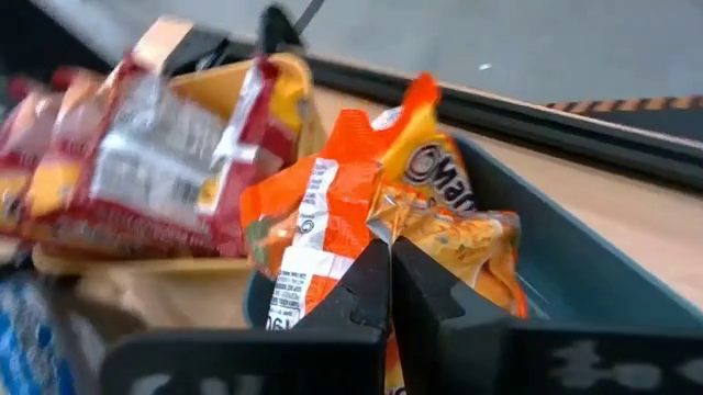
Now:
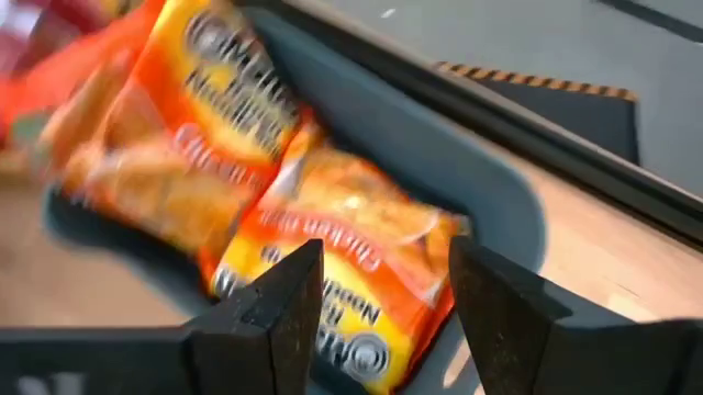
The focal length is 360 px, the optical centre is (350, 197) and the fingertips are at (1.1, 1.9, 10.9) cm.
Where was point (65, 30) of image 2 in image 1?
[273, 159]
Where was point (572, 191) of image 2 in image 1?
out of view
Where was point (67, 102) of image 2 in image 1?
[289, 211]
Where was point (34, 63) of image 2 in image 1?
[258, 182]
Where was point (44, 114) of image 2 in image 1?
[264, 220]
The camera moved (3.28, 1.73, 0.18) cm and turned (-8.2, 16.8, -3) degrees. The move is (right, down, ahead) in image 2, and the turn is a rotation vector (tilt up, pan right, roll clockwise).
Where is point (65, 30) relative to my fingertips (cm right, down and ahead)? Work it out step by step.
Same point in image 1: (273, 159)
Lens distortion: small
Without the rotation = (273, 159) rotated by (8.2, -16.8, 3) degrees = (151, 90)
Parallax in x = 151 − 65 = 86 px
Pixels from centre = 151 − 350 = -199 px
Depth = (focal length × move right − pixels from centre × move ahead) ÷ parallax = (360 × 3.28 − (-199) × 0.18) ÷ 86 = (1180.8 − (-35.82)) ÷ 86 = 1216.62 ÷ 86 = 14.1 cm
Right of the camera ≈ -11.3 cm
Down from the camera ≈ -6.7 cm
Offset = (right, down, depth) − fingertips = (-11.3, -6.7, 14.1) − (1.1, 1.9, 10.9) = (-12.4, -8.6, 3.2) cm
Between the fingers? no
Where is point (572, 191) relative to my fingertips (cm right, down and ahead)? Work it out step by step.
Same point in image 1: out of view, so can't triangulate
Depth ≈ 24.3 cm
Right of the camera ≈ 15.2 cm
Down from the camera ≈ -0.4 cm
Offset = (right, down, depth) − fingertips = (15.2, -0.4, 24.3) − (1.1, 1.9, 10.9) = (14.1, -2.3, 13.4) cm
Between the fingers? no
